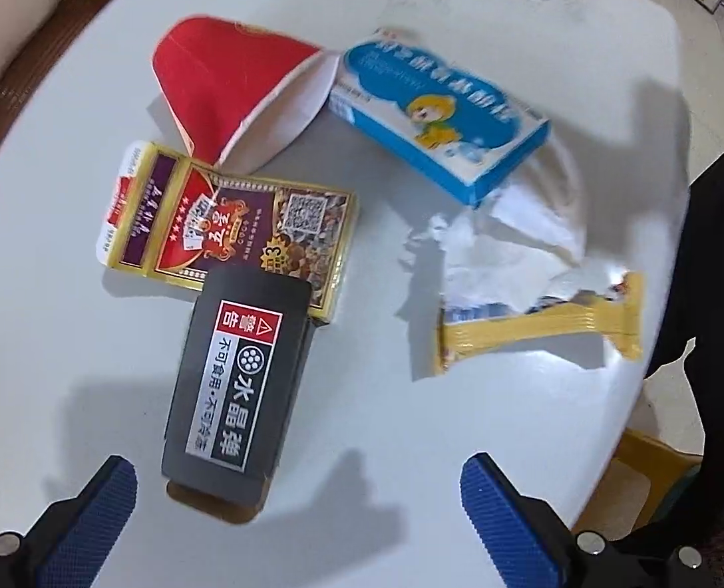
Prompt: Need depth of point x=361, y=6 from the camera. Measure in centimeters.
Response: The depth is 23.1 centimeters.

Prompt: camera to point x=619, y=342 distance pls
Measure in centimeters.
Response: Around 15.6 centimeters.

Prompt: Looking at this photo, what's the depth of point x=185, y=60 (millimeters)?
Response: Somewhere near 170 millimeters.

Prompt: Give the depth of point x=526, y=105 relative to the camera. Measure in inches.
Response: The depth is 6.7 inches.

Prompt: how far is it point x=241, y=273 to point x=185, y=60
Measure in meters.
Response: Close to 0.118 meters.

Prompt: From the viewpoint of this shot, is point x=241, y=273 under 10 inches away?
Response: yes

